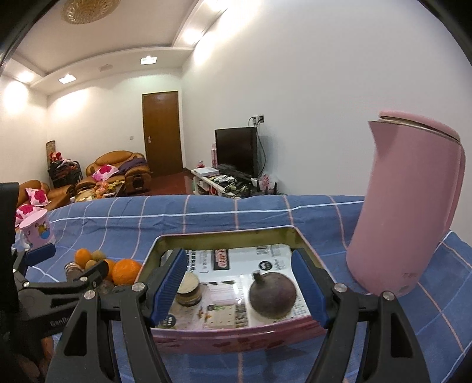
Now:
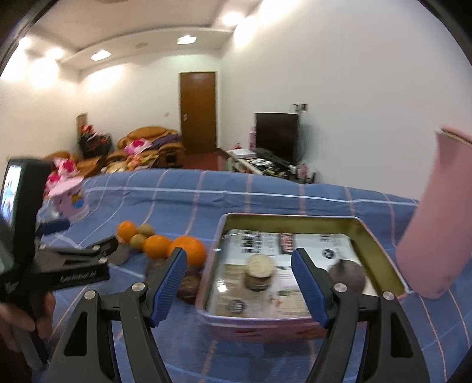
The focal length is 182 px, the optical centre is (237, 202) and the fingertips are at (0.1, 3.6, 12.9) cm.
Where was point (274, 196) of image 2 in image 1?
[209, 214]
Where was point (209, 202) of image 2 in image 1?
[151, 226]
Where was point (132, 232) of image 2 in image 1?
[86, 258]
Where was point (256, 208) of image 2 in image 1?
[192, 228]
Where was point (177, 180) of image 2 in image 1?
[124, 207]
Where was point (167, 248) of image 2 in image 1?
[111, 271]
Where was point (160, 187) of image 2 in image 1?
[110, 215]
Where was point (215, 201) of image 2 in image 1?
[155, 224]
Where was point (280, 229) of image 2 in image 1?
[216, 246]
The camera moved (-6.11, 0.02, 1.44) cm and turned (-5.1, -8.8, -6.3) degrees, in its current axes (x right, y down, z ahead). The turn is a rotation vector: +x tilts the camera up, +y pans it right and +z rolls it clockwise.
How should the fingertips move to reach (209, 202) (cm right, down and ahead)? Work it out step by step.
Same point in image 1: (151, 226)
Lens distortion: too large to triangulate
Depth by eye ≈ 30.0 cm
Right of the camera = (x − centre x) × depth / focal length = (209 − 237) × 30.0 / 182 = -4.6 cm
Down from the camera = (y − centre y) × depth / focal length = (202 − 202) × 30.0 / 182 = 0.0 cm
Offset = (right, down, depth) − fingertips = (-4.6, 0.0, 30.0) − (0.1, 3.6, 12.9) = (-4.7, -3.6, 17.1) cm
Between the fingers? no
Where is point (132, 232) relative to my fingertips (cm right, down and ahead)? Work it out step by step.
Same point in image 1: (86, 258)
Lens distortion: too large to triangulate
Depth by eye ≈ 23.6 cm
Right of the camera ≈ -15.8 cm
Down from the camera ≈ 4.4 cm
Offset = (right, down, depth) − fingertips = (-15.8, 4.4, 23.6) − (0.1, 3.6, 12.9) = (-15.9, 0.8, 10.7) cm
Between the fingers? no
